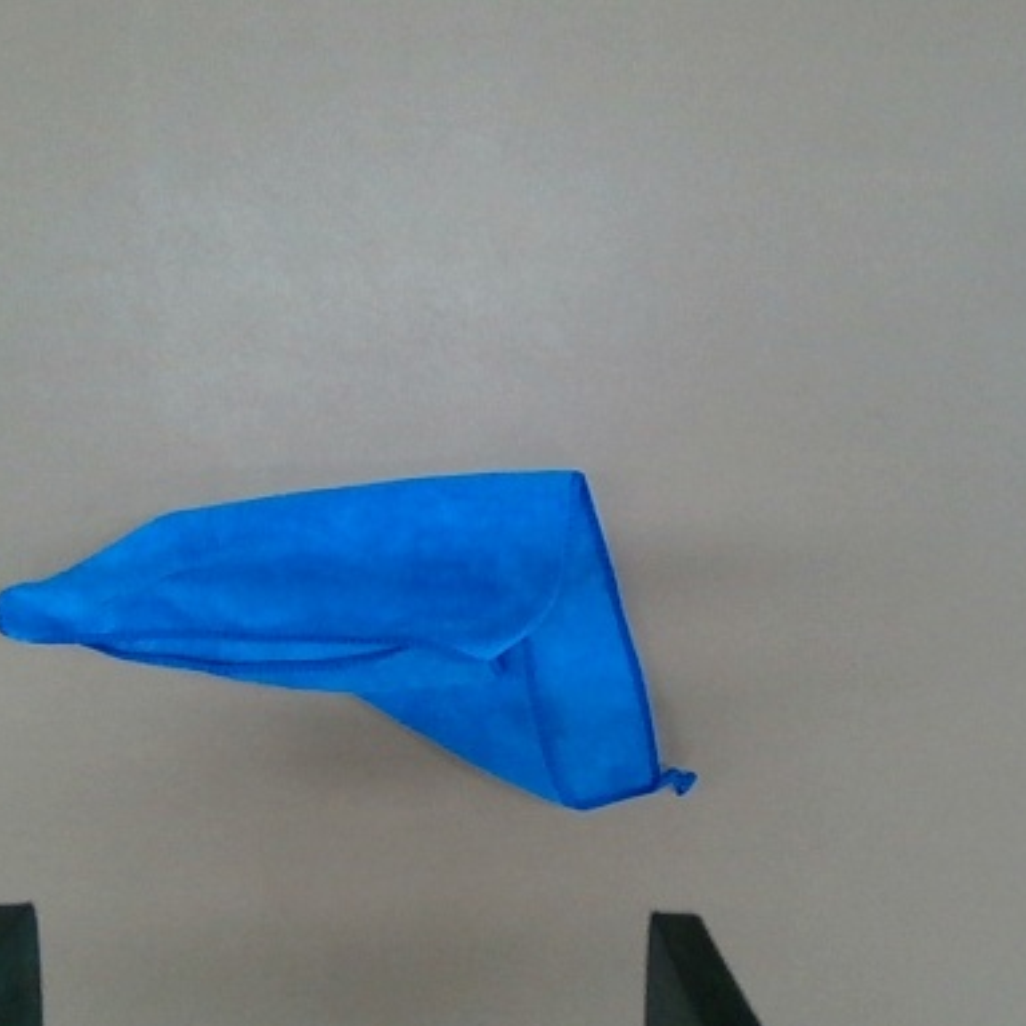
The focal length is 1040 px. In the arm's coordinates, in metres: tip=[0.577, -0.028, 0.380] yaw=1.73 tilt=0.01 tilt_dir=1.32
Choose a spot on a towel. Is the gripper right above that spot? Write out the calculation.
Towel: at (388, 634)
Going straight down, the gripper lands at: (384, 585)
Offset right in the picture ≈ 0.002 m
Offset up in the picture ≈ -0.026 m
Picture right, in the arm's axes = (cos(yaw), sin(yaw)) = (cos(1.73), sin(1.73)) = (-0.159, 0.987)
Picture up, in the arm's axes = (-sin(yaw), cos(yaw)) = (-0.987, -0.159)
Move = offset right × picture right + offset up × picture up = 0.002 × (-0.159, 0.987) + (-0.026) × (-0.987, -0.159) = (0.025, 0.006) m
Goal = tip + move = (0.577, -0.028) + (0.025, 0.006) = (0.602, -0.022) m
Distance to move = √(0.025² + 0.006²) = 0.026 m
Lined up (within 0.02 m)? 0.026 ≥ 0.02, so no
